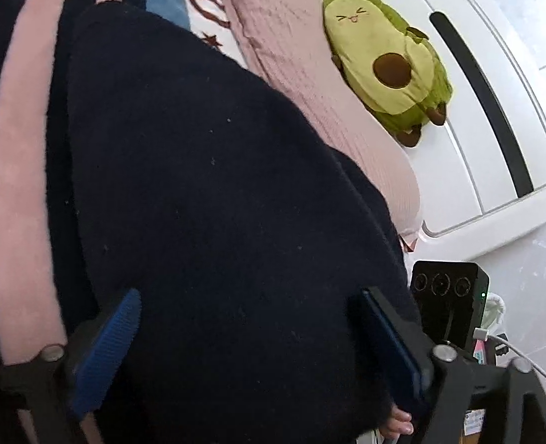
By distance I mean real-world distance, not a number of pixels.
* **d(the spot at pixel (383,185), the spot at pixel (70,51)):** 354 mm
* **the spot at pixel (383,185) distance to camera:** 366 mm
* **the spot at pixel (445,402) camera depth:** 56 mm
